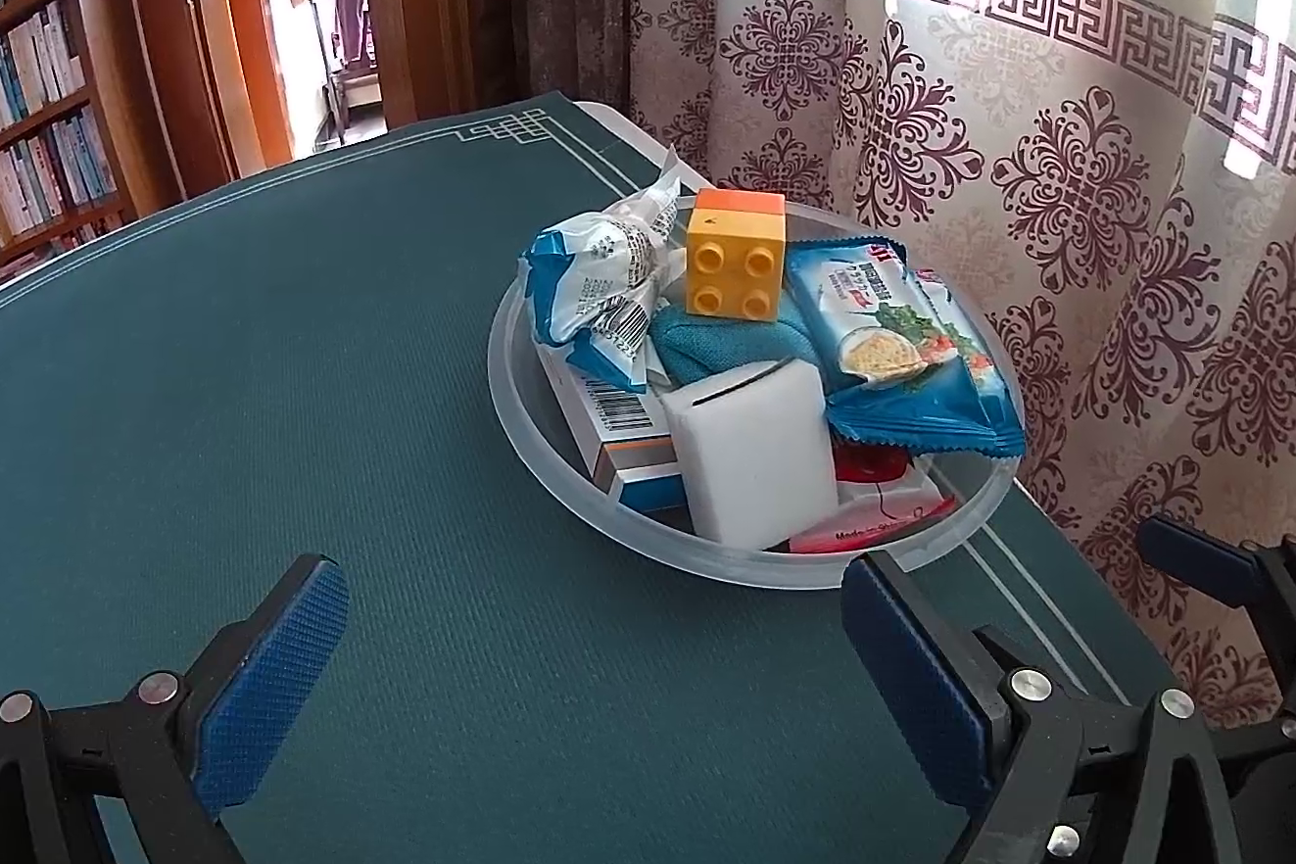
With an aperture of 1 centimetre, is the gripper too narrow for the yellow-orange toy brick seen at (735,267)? Yep
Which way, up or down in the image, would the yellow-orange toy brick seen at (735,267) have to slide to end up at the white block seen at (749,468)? Down
